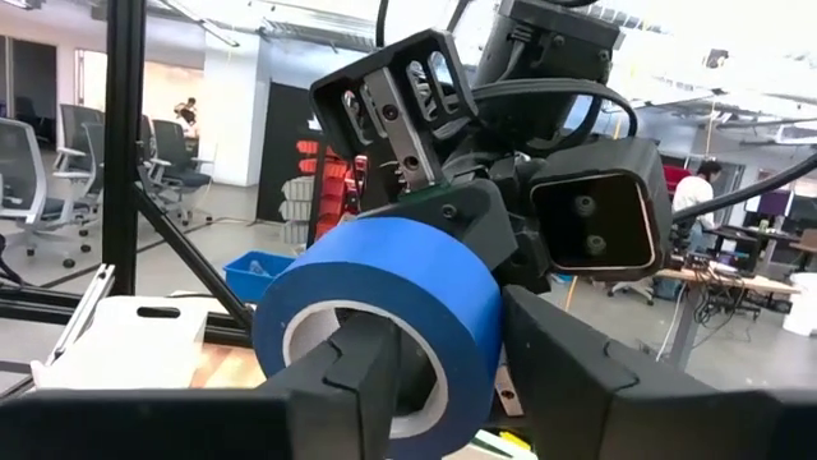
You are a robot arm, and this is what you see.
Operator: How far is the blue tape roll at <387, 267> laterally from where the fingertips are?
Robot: 1.5 cm left
